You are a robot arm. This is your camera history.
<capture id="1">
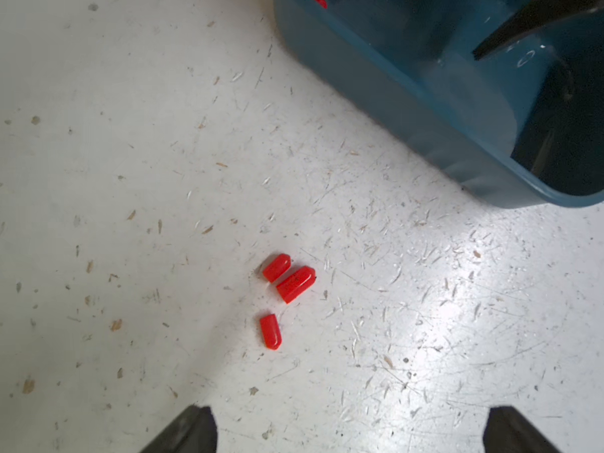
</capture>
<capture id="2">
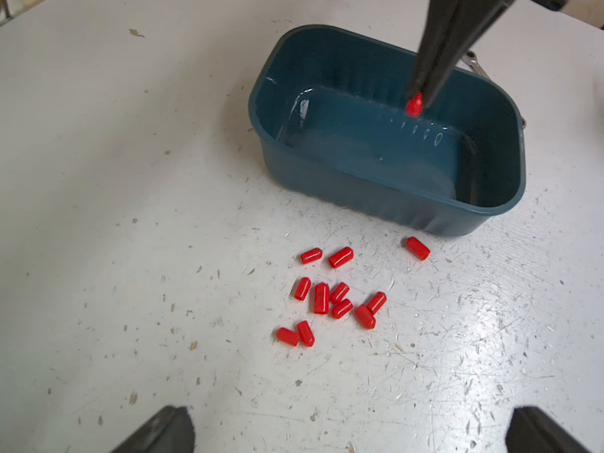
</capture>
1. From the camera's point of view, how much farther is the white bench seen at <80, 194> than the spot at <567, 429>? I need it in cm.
With the spot at <567, 429> set to zero depth, the white bench seen at <80, 194> sits at 7.7 cm.
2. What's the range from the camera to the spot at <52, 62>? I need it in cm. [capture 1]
The depth of the spot at <52, 62> is 21.2 cm.
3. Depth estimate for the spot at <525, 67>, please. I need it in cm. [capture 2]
The distance between the lens and the spot at <525, 67> is 44.7 cm.
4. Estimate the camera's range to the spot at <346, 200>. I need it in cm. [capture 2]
The z-distance from the camera to the spot at <346, 200> is 30.4 cm.
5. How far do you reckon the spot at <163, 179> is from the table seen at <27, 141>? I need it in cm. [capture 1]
The direct distance between the spot at <163, 179> and the table seen at <27, 141> works out to 6.9 cm.
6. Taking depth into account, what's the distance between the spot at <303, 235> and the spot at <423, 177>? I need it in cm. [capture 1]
The spot at <303, 235> and the spot at <423, 177> sit about 9.1 cm from each other.
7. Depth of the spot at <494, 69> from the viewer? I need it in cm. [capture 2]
The distance between the camera and the spot at <494, 69> comes out to 43.9 cm.
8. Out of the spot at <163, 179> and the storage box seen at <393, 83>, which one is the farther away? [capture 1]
Ranking the spot at <163, 179> and the storage box seen at <393, 83> by depth, the farther comes out as the spot at <163, 179>.
